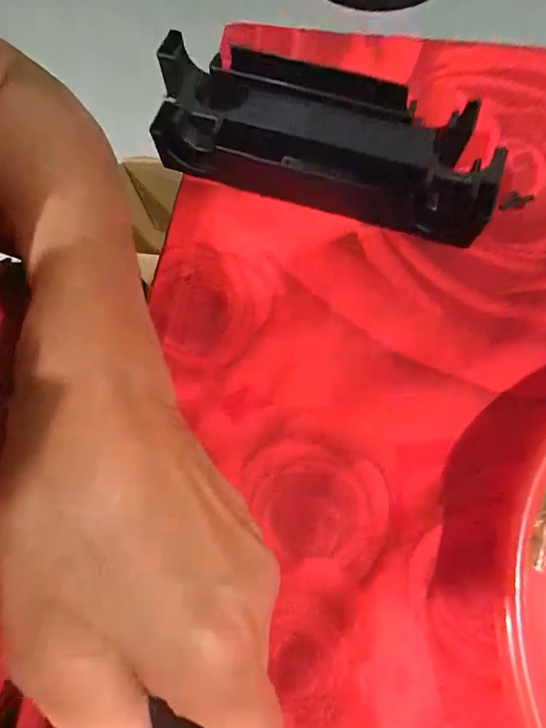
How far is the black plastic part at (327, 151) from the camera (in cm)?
24.7
